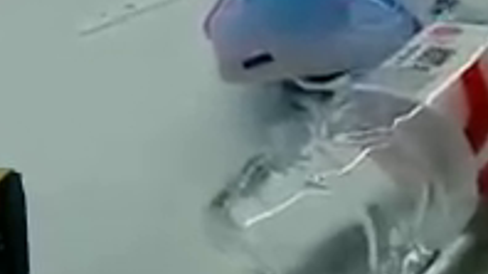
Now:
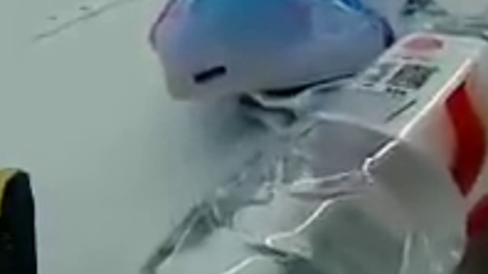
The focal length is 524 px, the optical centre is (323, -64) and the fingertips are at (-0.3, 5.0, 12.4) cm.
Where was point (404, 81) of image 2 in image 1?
[428, 60]
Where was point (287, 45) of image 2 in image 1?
[327, 35]
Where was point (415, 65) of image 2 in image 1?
[437, 47]
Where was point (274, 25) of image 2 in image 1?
[317, 17]
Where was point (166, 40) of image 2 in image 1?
[219, 30]
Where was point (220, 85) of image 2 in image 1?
[266, 71]
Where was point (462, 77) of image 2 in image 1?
[477, 58]
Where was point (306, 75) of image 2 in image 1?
[344, 62]
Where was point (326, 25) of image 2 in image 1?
[363, 18]
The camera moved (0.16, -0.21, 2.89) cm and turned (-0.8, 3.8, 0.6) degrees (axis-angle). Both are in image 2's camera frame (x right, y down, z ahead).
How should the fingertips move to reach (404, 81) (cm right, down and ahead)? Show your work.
Match in image 1: (428, 60)
Lens distortion: small
Corrected for the turn = (428, 60) rotated by (0.8, -3.8, -0.6) degrees = (393, 50)
Parallax in y = 50 − 81 = -31 px
Pixels from centre = 50 − (-64) = 114 px
Depth = (focal length × move down − pixels from centre × move ahead) ÷ parallax = (524 × (-0.21) − 114 × 2.89) ÷ (-31) = (-110.04 − 329.46) ÷ (-31) = -439.5 ÷ (-31) = 14.2 cm
Right of the camera ≈ 2.3 cm
Down from the camera ≈ 4.1 cm
From the fingertips = (right, down, depth) − fingertips = (2.3, 4.1, 14.2) − (-0.3, 5.0, 12.4) = (2.6, -0.9, 1.8) cm
Would the fingertips close on that exact spot? no
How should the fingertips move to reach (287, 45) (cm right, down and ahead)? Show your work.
Match in image 1: (327, 35)
Lens distortion: small
Corrected for the turn = (327, 35) rotated by (0.8, -3.8, -0.6) degrees = (293, 28)
Parallax in y = 28 − 45 = -17 px
Pixels from centre = 28 − (-64) = 92 px
Depth = (focal length × move down − pixels from centre × move ahead) ÷ parallax = (524 × (-0.21) − 92 × 2.89) ÷ (-17) = (-110.04 − 265.88) ÷ (-17) = -375.92 ÷ (-17) = 22.1 cm
Right of the camera = (x − centre x) × depth ÷ focal length = (287 − 323) × 22.1 ÷ 524 = -1.5 cm
Down from the camera = (y − centre y) × depth ÷ focal length = (45 − (-64)) × 22.1 ÷ 524 = 4.6 cm
From the fingertips = (right, down, depth) − fingertips = (-1.5, 4.6, 22.1) − (-0.3, 5.0, 12.4) = (-1.2, -0.4, 9.7) cm
Would the fingertips close on that exact spot? no
